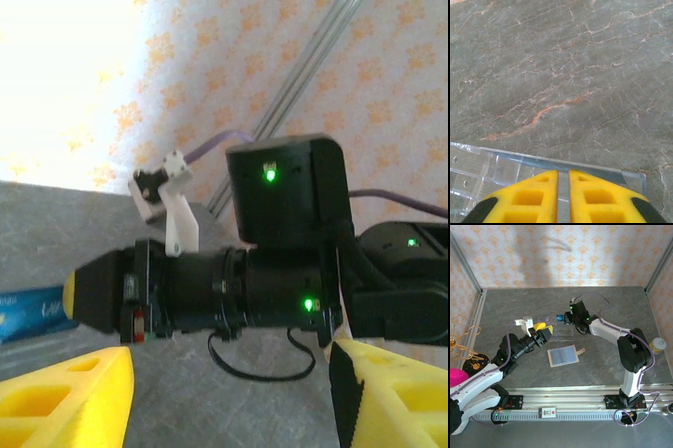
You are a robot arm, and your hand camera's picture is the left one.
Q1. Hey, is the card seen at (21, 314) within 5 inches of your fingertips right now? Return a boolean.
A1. False

